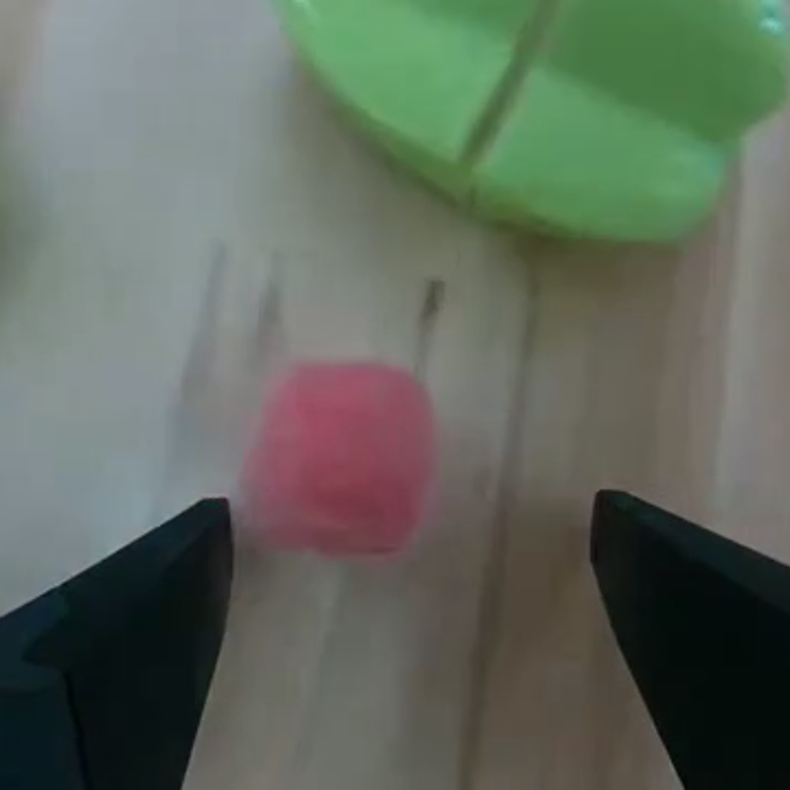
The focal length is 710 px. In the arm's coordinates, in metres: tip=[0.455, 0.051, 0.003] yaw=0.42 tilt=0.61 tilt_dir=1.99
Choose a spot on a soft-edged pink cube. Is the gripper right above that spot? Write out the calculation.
Soft-edged pink cube: pixel (339, 470)
Going straight down, the gripper lands at: (408, 526)
Error right in the picture: about -0.010 m
Error up in the picture: about 0.009 m
Picture right, in the arm's axes = (cos(yaw), sin(yaw)) = (cos(0.42), sin(0.42)) = (0.913, 0.408)
Picture up, in the arm's axes = (-sin(yaw), cos(yaw)) = (-0.408, 0.913)
Move = error right * picture right + error up * picture up = -0.010 * (0.913, 0.408) + 0.009 * (-0.408, 0.913) = (-0.013, 0.004) m
Target = tip + move = (0.455, 0.051) + (-0.013, 0.004) = (0.442, 0.055) m
Length of the move = sqrt((-0.013)^2 + 0.004^2) = 0.014 m
Lined up (within 0.02 m)? 0.014 < 0.02, so yes
